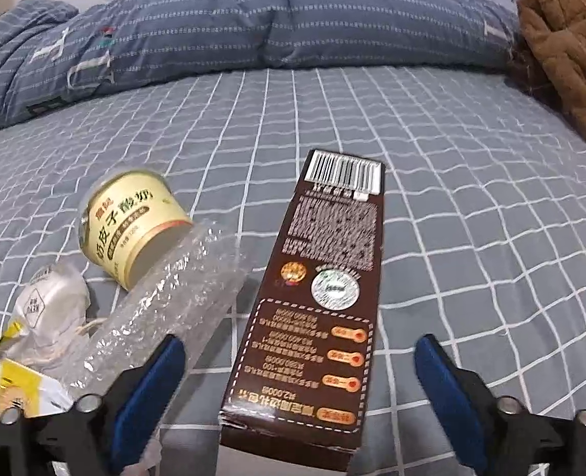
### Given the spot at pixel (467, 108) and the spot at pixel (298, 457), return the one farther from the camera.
Looks like the spot at pixel (467, 108).

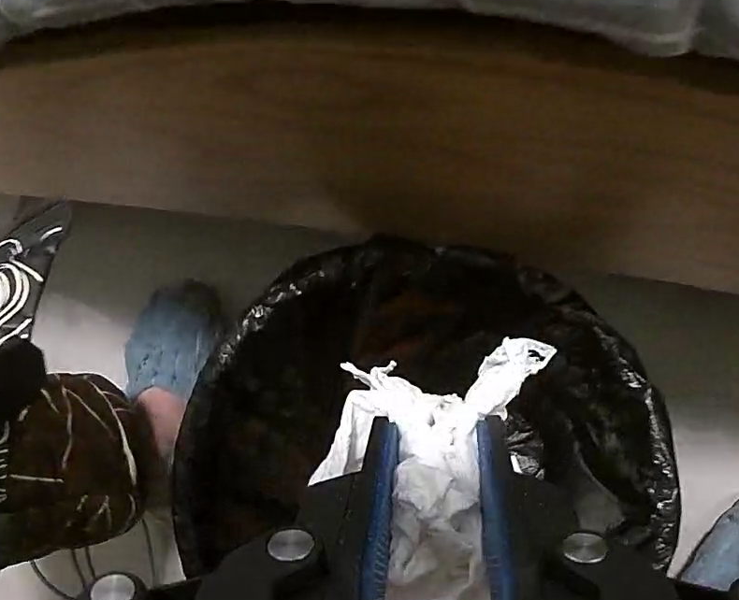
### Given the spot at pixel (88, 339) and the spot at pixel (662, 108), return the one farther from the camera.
Looks like the spot at pixel (88, 339).

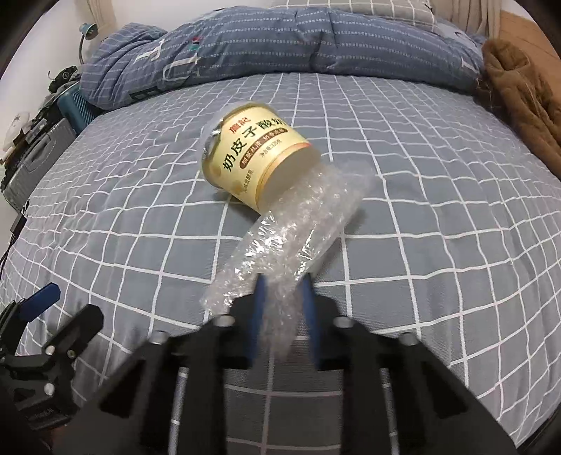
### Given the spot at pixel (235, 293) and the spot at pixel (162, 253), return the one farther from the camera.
Looks like the spot at pixel (162, 253).

